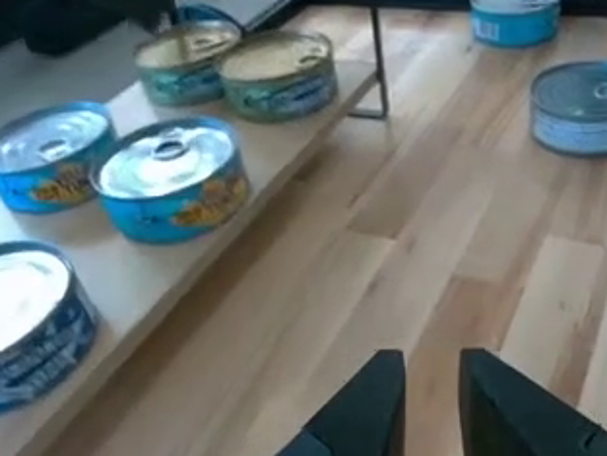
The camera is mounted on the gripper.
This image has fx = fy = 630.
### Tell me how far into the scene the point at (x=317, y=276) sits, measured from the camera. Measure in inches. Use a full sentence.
The distance between the lens and the point at (x=317, y=276) is 15.2 in.

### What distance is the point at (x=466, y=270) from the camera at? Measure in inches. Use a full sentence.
The z-distance from the camera to the point at (x=466, y=270) is 14.3 in.

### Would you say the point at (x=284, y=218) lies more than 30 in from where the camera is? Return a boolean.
False

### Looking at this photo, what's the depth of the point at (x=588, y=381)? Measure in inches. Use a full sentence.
From where the picture was taken, the point at (x=588, y=381) is about 11.2 in away.

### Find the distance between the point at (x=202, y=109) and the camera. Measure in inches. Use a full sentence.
The depth of the point at (x=202, y=109) is 19.3 in.

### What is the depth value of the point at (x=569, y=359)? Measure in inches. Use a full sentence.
Measured from the camera, the point at (x=569, y=359) is 11.7 in away.

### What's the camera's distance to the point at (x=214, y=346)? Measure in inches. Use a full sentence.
Measured from the camera, the point at (x=214, y=346) is 14.0 in away.

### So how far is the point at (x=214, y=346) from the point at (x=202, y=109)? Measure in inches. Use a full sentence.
Measured in 3D, the distance from the point at (x=214, y=346) to the point at (x=202, y=109) is 8.1 in.

